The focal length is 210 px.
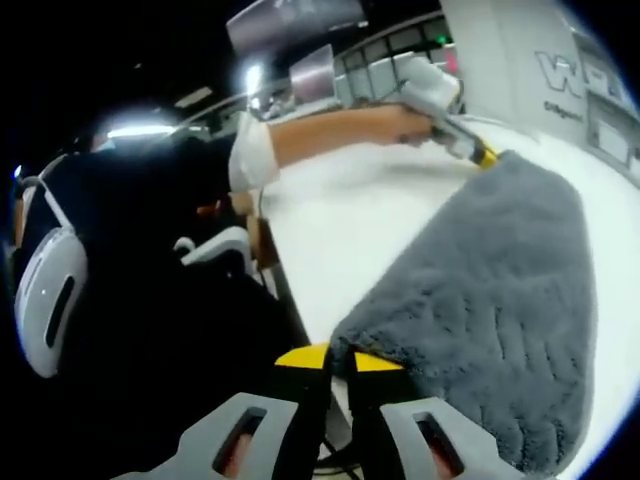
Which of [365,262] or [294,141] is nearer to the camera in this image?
[365,262]

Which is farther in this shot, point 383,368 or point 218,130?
point 218,130

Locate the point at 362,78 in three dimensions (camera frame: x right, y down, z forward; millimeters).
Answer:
(723, -4161, 3902)

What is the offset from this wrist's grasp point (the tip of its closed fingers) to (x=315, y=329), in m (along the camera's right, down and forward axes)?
(-0.023, 0.001, 0.014)

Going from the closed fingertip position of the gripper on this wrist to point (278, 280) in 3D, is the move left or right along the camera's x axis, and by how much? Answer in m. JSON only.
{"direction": "left", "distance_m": 0.103}

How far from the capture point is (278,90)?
3.856 metres

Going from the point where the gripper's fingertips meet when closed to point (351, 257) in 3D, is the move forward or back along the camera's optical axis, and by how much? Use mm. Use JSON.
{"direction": "forward", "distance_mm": 63}

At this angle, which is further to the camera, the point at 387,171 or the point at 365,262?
the point at 387,171

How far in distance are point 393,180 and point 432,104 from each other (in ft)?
0.431

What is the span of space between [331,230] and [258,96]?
536.8 cm

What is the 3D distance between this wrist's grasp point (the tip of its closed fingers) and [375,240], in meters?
0.101

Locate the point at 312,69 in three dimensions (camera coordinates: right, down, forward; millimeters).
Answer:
(-81, -724, 624)

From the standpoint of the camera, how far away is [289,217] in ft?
0.924

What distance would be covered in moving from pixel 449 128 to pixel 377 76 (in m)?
5.055

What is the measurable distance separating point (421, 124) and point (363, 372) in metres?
0.277

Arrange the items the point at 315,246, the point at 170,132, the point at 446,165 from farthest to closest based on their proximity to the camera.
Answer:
the point at 170,132, the point at 446,165, the point at 315,246

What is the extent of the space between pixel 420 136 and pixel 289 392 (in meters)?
0.314

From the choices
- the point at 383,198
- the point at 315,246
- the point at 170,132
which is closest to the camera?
the point at 315,246

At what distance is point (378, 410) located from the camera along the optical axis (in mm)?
54

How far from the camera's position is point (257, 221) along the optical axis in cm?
69.6

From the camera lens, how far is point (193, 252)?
454 millimetres

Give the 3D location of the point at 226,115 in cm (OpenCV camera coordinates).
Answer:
(-251.8, -317.8, 384.1)

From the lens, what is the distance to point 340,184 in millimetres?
329

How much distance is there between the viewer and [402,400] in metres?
0.058

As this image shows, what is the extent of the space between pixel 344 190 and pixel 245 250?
30.0 cm

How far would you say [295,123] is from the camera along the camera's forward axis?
27.1 centimetres

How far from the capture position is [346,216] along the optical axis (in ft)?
0.808
